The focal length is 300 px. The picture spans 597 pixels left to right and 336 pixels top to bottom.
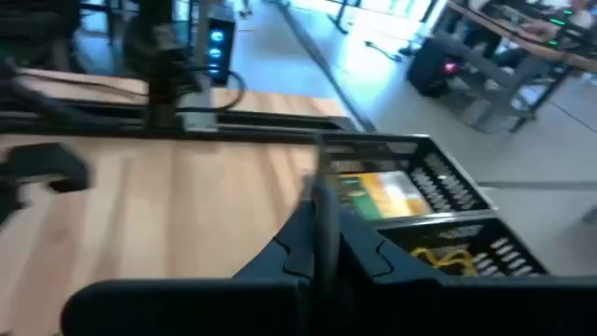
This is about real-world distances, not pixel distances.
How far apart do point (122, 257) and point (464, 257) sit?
1.197 ft

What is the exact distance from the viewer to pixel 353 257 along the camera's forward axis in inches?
2.72

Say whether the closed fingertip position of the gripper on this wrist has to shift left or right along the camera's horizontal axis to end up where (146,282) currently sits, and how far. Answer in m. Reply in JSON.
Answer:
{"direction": "left", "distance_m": 0.028}

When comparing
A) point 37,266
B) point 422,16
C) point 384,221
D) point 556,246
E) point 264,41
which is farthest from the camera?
point 422,16

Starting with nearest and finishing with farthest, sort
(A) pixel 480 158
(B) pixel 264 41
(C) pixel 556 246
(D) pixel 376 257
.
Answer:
(D) pixel 376 257 < (C) pixel 556 246 < (A) pixel 480 158 < (B) pixel 264 41

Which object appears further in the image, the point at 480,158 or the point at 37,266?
the point at 480,158

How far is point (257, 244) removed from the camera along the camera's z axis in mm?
412

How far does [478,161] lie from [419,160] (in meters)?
2.598

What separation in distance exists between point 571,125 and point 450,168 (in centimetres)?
487.9

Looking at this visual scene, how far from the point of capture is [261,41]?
322.7 centimetres

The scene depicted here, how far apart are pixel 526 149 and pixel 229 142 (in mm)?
3417

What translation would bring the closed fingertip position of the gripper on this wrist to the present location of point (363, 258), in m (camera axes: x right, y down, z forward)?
(0.004, 0.001, -0.043)

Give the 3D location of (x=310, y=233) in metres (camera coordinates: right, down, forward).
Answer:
(0.003, 0.017, 0.079)

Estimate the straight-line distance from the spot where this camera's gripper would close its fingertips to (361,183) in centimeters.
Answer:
21.1

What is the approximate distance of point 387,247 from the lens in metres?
0.070

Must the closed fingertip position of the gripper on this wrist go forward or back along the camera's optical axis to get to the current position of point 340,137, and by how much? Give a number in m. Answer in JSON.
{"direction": "forward", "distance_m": 0.206}

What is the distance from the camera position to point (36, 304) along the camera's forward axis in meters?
0.294

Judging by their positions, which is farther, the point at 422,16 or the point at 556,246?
the point at 422,16

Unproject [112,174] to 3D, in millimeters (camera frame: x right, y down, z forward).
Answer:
(-265, 9, 432)

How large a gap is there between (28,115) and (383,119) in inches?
99.18

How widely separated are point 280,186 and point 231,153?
0.106 meters

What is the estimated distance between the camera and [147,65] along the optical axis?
0.413m

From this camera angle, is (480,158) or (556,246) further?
(480,158)

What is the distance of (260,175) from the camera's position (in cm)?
51.2

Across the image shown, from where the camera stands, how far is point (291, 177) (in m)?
0.526

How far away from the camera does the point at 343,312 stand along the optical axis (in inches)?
3.05

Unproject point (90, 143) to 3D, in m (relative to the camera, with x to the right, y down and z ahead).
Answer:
(-0.318, -0.037, 0.462)
